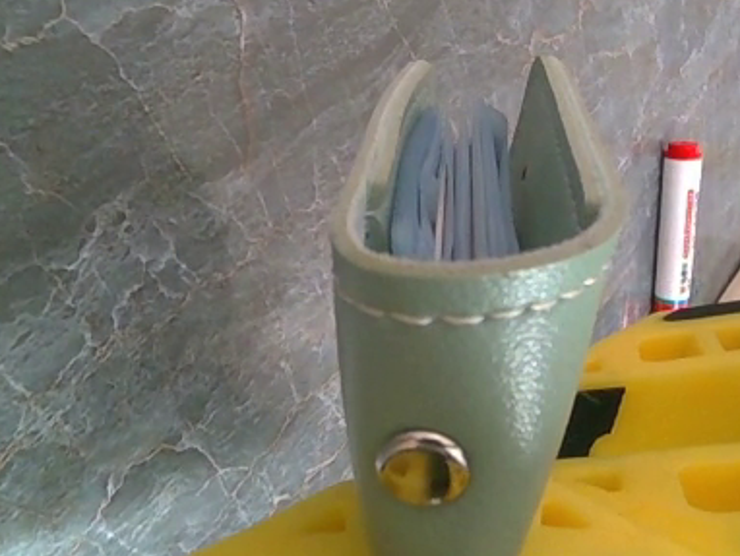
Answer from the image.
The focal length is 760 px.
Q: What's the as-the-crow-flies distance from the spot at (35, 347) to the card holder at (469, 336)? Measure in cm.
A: Approximately 9.5 cm.
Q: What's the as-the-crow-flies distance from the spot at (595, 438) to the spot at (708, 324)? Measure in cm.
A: Approximately 3.0 cm.
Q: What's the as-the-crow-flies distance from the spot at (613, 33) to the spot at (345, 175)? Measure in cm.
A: Approximately 13.9 cm.
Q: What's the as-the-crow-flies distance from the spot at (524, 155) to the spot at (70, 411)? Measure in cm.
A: Approximately 8.8 cm.
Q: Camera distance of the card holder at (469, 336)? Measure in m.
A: Approximately 0.051 m.
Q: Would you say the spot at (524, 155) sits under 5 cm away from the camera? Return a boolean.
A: False
